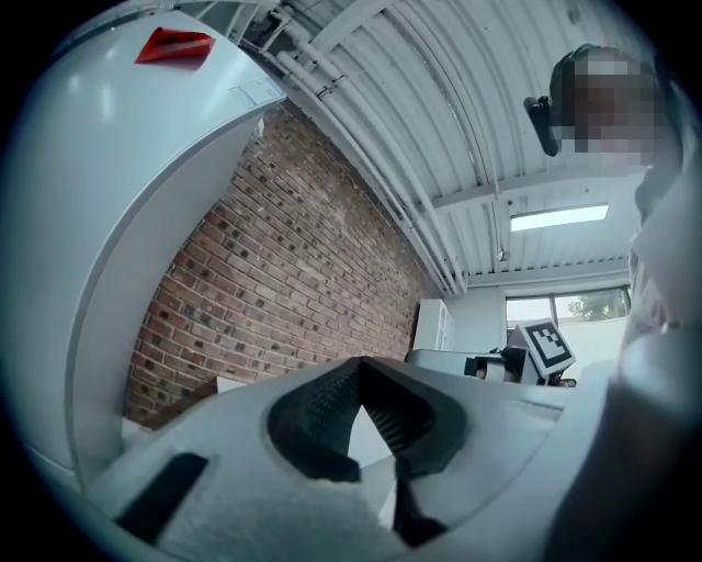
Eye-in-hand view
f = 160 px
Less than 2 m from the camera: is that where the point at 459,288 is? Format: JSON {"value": false}
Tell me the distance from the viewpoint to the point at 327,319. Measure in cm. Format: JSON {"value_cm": 105.6}
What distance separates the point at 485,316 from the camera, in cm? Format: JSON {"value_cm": 240.9}
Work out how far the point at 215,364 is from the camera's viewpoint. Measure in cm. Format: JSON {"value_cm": 57.0}
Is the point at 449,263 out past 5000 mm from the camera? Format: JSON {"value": false}
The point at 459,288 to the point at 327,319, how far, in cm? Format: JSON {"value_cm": 260.3}
